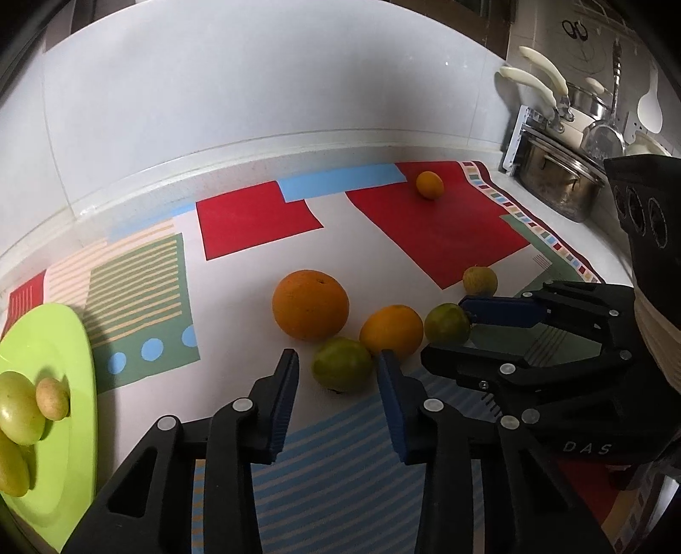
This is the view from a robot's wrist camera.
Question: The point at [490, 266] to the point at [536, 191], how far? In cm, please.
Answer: 34.4 cm

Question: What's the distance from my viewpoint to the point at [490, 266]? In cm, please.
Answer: 21.1 cm

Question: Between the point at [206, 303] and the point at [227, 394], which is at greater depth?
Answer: the point at [206, 303]

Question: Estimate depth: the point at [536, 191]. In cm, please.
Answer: 37.5 cm

